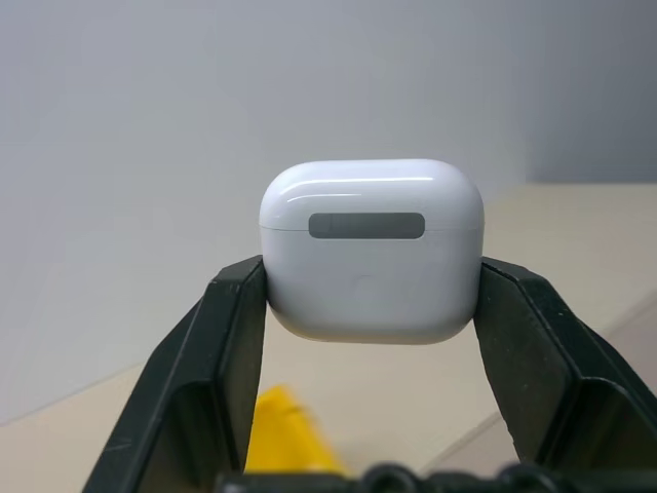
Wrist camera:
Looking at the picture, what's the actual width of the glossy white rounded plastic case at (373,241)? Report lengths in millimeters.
Somewhere near 47 mm.
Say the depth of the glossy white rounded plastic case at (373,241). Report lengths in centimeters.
Estimated at 8.7 cm.
